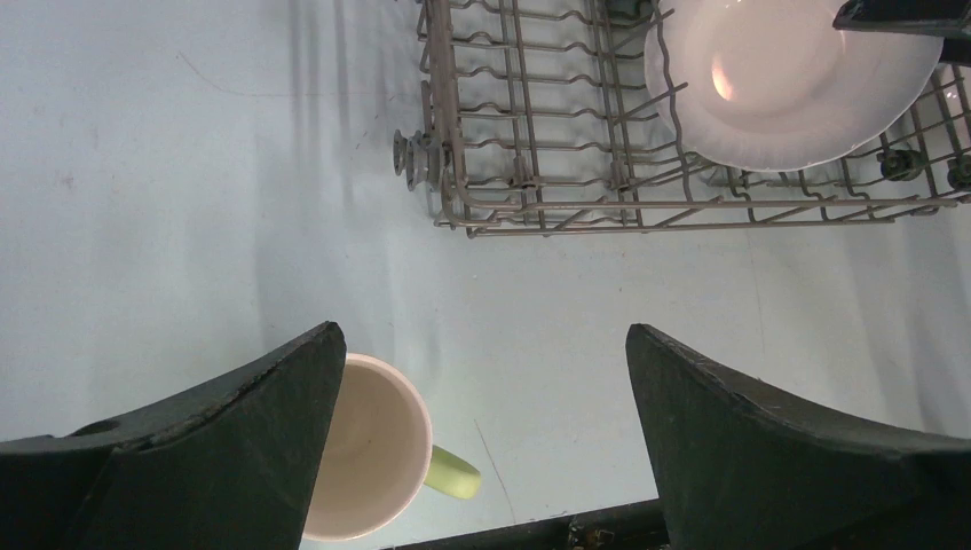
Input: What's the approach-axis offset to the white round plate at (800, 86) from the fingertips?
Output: approximately 22cm
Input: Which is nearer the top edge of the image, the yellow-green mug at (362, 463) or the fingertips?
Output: the fingertips
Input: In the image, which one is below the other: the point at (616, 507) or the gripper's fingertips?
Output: the point at (616, 507)
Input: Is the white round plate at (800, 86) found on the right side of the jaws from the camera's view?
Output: yes
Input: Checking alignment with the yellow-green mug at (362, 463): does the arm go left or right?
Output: left
